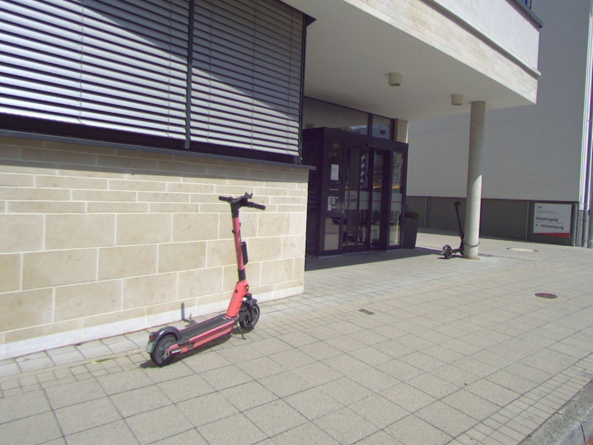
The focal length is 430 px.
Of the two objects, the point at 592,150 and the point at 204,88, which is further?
the point at 592,150

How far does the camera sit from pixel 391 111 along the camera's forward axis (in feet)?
36.0

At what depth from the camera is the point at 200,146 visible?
14.1 ft

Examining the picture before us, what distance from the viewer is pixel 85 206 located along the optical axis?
3491mm

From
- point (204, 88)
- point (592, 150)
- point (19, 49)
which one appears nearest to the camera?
point (19, 49)

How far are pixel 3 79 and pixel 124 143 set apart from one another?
2.90ft

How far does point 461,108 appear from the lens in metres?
10.3

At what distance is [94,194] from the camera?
3526mm

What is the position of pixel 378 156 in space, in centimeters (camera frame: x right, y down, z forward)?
(194, -149, 999)

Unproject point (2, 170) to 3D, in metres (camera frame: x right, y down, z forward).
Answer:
(-2.04, -0.35, 3.04)

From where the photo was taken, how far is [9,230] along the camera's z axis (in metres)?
3.11

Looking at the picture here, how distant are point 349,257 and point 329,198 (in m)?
1.19

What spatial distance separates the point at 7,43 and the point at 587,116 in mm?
14910

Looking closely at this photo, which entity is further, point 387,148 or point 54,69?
point 387,148

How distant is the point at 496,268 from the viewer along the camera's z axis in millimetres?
7918

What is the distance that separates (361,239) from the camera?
1160 cm

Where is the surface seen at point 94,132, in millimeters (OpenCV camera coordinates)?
(-1637, -705, 3526)

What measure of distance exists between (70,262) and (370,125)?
8.88 m

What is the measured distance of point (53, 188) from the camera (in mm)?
3299

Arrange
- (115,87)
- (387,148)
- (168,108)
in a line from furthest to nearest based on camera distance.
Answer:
(387,148) → (168,108) → (115,87)

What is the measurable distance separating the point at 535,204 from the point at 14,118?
1519 centimetres

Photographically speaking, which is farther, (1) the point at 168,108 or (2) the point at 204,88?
(2) the point at 204,88

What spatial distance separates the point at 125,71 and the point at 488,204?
15.3 m
